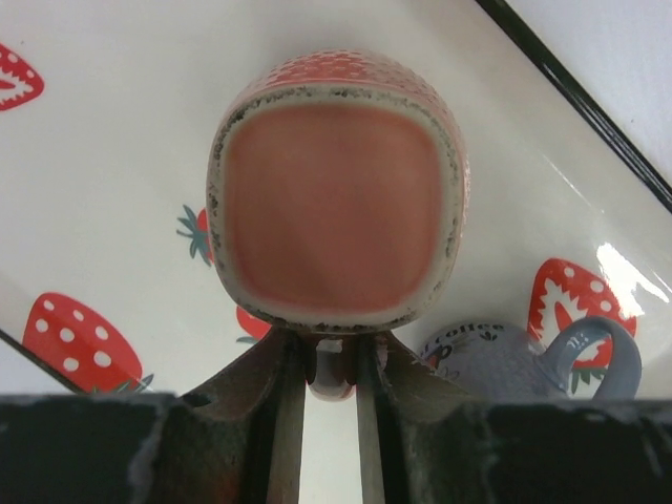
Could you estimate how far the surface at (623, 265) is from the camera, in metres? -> 0.19 metres
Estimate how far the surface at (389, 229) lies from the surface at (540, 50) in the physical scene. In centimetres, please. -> 11 centimetres
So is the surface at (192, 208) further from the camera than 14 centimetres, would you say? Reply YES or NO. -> YES
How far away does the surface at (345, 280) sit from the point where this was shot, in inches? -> 4 inches
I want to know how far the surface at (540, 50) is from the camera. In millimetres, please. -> 156 millimetres
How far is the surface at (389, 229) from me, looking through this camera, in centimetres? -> 9 centimetres
